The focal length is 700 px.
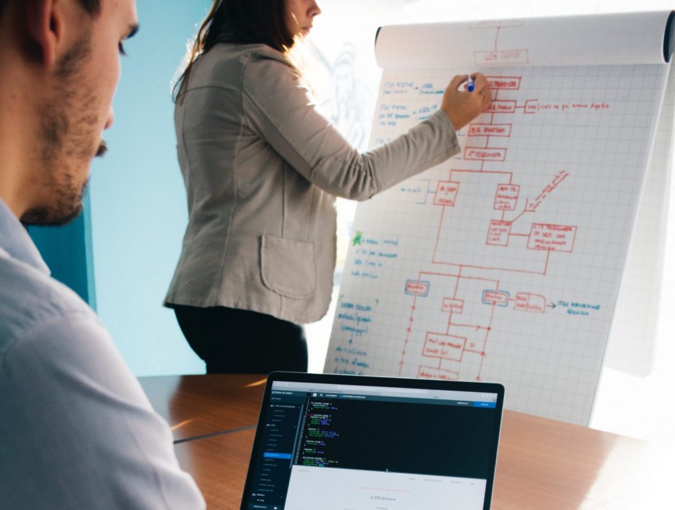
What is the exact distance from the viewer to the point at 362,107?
10.0ft

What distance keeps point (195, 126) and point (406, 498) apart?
3.47 ft

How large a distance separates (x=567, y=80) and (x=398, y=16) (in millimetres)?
1479

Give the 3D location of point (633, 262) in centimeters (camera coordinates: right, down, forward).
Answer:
(68, 2, 160)

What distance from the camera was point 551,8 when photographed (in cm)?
263

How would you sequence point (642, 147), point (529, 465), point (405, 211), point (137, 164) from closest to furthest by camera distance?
1. point (529, 465)
2. point (642, 147)
3. point (405, 211)
4. point (137, 164)

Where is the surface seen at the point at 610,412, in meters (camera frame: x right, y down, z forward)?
(1.06, 0.61, 2.72)

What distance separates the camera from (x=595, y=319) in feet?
4.98

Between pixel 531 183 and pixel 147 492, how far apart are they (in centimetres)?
137

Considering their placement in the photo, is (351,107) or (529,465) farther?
(351,107)

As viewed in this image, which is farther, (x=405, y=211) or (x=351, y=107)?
(x=351, y=107)

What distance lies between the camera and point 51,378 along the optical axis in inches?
17.2

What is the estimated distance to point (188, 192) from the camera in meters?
1.68

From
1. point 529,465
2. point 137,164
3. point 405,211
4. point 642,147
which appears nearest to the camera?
point 529,465

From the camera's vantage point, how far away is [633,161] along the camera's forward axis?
1554mm

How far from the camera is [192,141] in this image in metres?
1.60

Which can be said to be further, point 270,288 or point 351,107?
point 351,107

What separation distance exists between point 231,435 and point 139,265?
71.3 inches

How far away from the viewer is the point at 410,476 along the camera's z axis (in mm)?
805

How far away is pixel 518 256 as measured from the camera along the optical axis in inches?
64.4

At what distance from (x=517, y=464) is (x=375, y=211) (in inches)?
36.4

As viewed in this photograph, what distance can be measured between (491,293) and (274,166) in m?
0.59

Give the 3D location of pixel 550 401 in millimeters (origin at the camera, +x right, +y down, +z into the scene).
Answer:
(469, 322, 1540)
